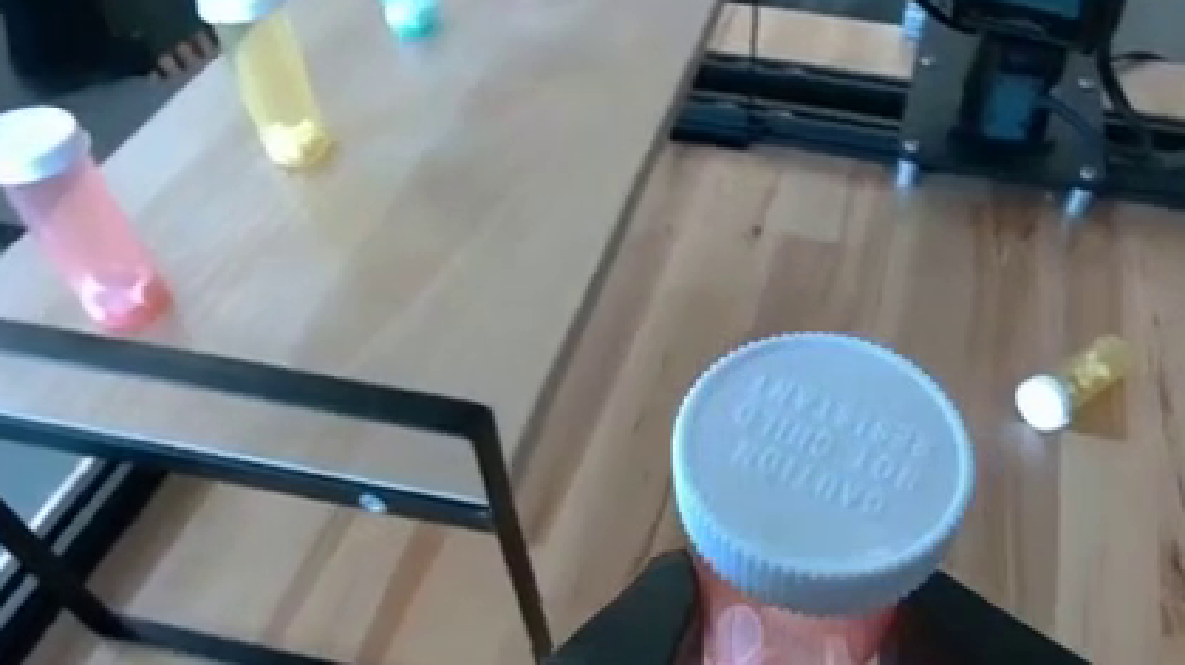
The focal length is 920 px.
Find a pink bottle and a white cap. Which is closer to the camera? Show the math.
Pink bottle: at (72, 207), depth ~ 25.4 cm
White cap: at (818, 479), depth ~ 7.9 cm
Comparison: 7.9 < 25.4
Closer to the camera: white cap
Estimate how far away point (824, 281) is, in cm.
52.3
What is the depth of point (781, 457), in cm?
8.0
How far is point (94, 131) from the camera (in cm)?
206.1
